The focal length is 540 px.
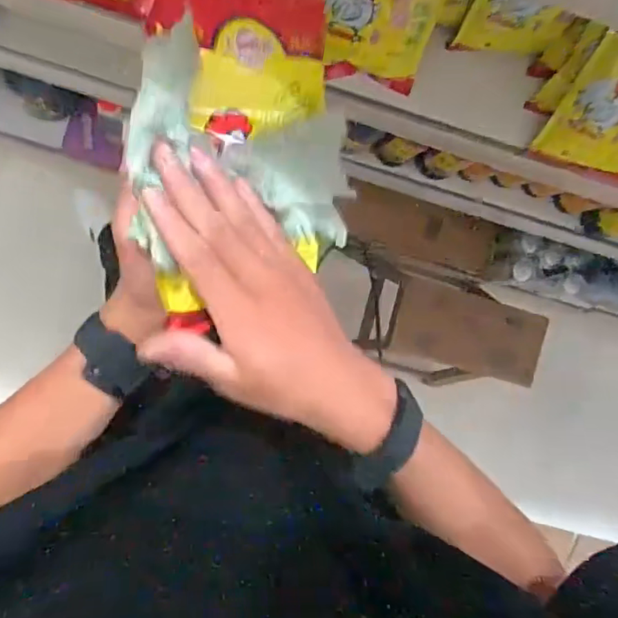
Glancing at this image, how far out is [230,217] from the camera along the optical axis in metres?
0.303

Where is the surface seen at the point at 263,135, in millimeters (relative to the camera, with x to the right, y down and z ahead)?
(-28, -105, 323)

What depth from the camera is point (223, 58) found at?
0.990 feet

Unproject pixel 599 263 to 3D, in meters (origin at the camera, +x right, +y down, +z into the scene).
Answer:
(0.665, -0.107, 1.281)

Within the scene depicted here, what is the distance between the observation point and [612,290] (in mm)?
1298

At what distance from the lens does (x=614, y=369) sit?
4.870 ft

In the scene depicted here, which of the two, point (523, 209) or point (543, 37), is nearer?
point (543, 37)

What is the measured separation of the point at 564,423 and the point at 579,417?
0.060m

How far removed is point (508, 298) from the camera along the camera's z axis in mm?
1481

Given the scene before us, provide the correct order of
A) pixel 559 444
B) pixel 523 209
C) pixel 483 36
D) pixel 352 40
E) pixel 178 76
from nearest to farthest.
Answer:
pixel 178 76, pixel 352 40, pixel 483 36, pixel 523 209, pixel 559 444

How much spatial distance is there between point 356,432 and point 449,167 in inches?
28.98

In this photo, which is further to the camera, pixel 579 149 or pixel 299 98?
pixel 579 149

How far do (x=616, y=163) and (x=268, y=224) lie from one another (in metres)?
0.584

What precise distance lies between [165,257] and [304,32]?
20.2cm

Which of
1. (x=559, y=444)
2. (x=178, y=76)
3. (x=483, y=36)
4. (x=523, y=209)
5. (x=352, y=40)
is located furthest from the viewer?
(x=559, y=444)

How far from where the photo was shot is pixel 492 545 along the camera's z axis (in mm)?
361

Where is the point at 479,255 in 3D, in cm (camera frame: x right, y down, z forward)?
(40.8, -13.2, 132.9)

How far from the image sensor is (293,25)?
0.377 metres

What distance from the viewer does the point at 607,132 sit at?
672 mm

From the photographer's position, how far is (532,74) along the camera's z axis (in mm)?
674

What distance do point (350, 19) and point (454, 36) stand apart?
5.96 inches

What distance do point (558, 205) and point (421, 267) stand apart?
416mm

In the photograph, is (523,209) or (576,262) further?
(576,262)
